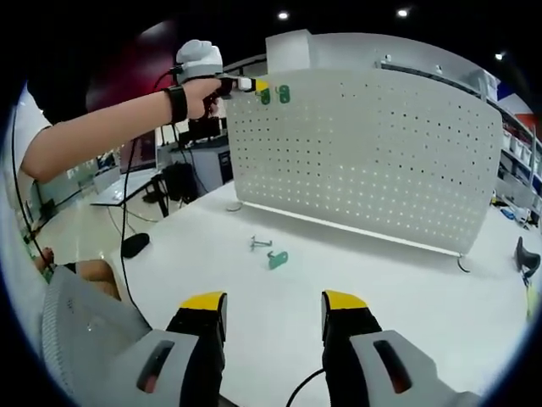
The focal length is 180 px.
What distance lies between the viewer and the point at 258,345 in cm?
19.2

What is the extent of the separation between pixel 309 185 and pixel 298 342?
33.2 centimetres

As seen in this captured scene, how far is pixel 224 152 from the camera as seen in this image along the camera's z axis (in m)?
2.235

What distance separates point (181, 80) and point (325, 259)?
42.2cm

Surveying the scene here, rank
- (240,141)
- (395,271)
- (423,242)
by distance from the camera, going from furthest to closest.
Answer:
(240,141), (423,242), (395,271)

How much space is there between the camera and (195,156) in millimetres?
2302

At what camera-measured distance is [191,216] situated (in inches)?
20.58

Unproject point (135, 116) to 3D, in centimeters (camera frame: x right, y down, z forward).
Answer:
(-17.7, -12.0, 15.5)

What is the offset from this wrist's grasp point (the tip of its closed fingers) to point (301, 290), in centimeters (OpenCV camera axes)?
(3.5, 8.0, 14.9)

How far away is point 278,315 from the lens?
0.776ft

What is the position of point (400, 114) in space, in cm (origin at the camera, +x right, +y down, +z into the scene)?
(23.9, -17.8, 23.8)

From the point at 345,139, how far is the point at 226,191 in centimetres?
48.9

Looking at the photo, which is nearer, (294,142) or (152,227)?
(294,142)

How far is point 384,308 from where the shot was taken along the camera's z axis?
21.7 cm

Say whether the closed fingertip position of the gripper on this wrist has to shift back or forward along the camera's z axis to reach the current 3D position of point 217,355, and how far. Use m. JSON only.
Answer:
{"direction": "back", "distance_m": 0.068}

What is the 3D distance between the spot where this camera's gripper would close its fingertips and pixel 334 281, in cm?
19.8

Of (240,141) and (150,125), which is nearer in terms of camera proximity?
(150,125)

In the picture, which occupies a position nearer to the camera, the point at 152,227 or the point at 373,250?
the point at 373,250

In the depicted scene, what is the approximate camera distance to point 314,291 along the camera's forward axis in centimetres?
27.2

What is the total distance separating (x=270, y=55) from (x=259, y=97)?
273.5 centimetres

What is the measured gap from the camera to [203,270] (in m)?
0.325

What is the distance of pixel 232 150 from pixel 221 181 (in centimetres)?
192.1

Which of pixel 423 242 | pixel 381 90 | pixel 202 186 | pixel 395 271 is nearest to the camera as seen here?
pixel 381 90

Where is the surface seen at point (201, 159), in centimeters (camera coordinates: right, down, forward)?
(-99.8, -69.1, 227.6)

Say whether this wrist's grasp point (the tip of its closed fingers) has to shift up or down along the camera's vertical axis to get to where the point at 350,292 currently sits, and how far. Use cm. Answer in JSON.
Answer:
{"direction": "down", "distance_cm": 8.4}

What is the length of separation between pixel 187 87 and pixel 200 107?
40 mm

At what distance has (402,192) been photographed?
0.303 meters
